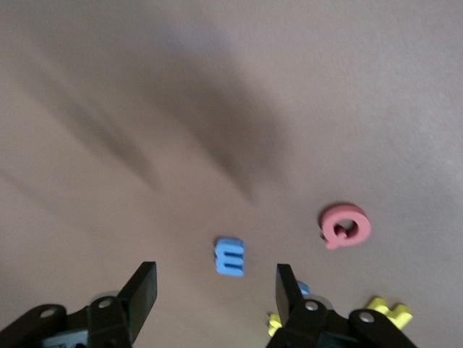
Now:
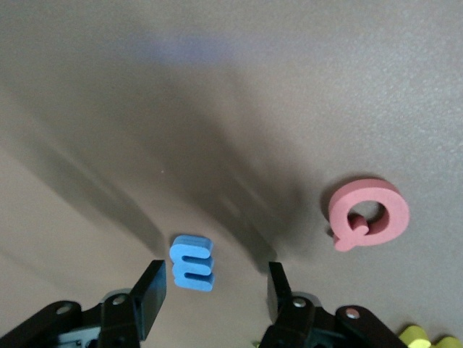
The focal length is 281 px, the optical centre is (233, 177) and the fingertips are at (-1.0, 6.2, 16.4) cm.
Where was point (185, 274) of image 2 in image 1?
[225, 265]
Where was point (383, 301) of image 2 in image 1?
[357, 281]
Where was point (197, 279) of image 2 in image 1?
[233, 268]
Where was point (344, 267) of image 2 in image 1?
[332, 259]
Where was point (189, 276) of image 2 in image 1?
[227, 266]
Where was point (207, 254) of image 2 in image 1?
[241, 251]
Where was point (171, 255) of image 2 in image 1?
[216, 251]
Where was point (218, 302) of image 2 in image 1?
[245, 284]
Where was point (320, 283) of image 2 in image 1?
[316, 269]
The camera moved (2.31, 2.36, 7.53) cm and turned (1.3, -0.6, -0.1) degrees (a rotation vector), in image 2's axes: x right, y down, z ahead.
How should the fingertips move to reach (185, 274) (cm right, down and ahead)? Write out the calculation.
Match in image 1: (225, 265)
Lens distortion: small
Without the rotation = (225, 265) rotated by (-1.3, 0.6, 0.1) degrees = (228, 272)
Disparity in x = 228 - 185 = 43 px
Pixels from centre = 228 - 233 = -5 px
Depth = (focal length × move right - pixels from centre × move ahead) / disparity = (281 × 2.31 - (-5) × 7.53) / 43 = (649.11 - (-37.65)) / 43 = 686.76 / 43 = 16.0 cm
Right of the camera = (x - centre x) × depth / focal length = (185 - 233) × 16.0 / 281 = -2.7 cm
Down from the camera = (y - centre y) × depth / focal length = (274 - 177) × 16.0 / 281 = 5.5 cm
From the fingertips = (right, down, depth) - fingertips = (-2.7, 5.5, 16.0) - (-1.0, 6.2, 16.4) = (-1.7, -0.7, -0.4) cm
If I closed now, would that point be between the fingertips? yes
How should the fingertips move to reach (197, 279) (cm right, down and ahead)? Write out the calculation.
Match in image 1: (233, 268)
Lens distortion: small
Without the rotation = (233, 268) rotated by (-1.3, 0.6, 0.1) degrees = (236, 275)
Disparity in x = 236 - 197 = 39 px
Pixels from centre = 236 - 233 = 3 px
Depth = (focal length × move right - pixels from centre × move ahead) / disparity = (281 × 2.31 - 3 × 7.53) / 39 = (649.11 - 22.59) / 39 = 626.52 / 39 = 16.1 cm
Right of the camera = (x - centre x) × depth / focal length = (197 - 233) × 16.1 / 281 = -2.1 cm
Down from the camera = (y - centre y) × depth / focal length = (279 - 177) × 16.1 / 281 = 5.8 cm
From the fingertips = (right, down, depth) - fingertips = (-2.1, 5.8, 16.1) - (-1.0, 6.2, 16.4) = (-1.1, -0.4, -0.3) cm
If I closed now, would that point be between the fingertips? yes
